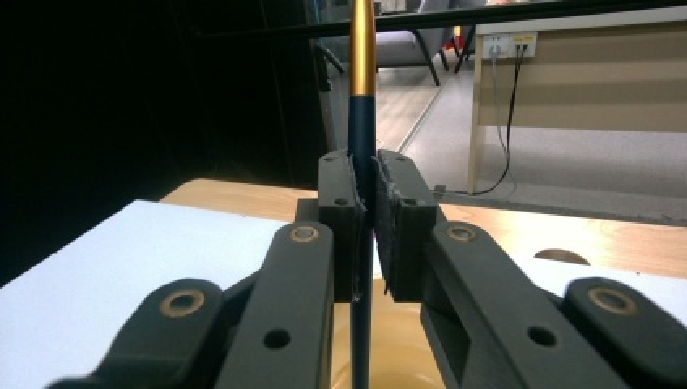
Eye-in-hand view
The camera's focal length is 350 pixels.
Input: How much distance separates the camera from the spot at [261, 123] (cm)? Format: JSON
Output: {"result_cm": 140.1}
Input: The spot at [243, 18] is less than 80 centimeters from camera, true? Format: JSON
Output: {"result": false}
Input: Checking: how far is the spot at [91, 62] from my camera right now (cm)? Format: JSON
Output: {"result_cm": 100.1}
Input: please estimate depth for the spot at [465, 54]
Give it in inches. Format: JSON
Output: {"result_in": 130.6}
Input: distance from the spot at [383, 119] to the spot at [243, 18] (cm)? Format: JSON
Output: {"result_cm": 152.5}
